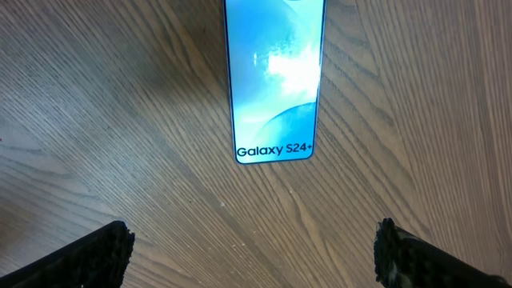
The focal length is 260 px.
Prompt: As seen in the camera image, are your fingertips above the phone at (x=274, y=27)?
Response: No

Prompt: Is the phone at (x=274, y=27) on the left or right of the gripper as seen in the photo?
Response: Right

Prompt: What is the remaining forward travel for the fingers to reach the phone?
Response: Approx. 13.9 cm

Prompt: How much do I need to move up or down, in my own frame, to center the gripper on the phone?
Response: Up 6.5 cm

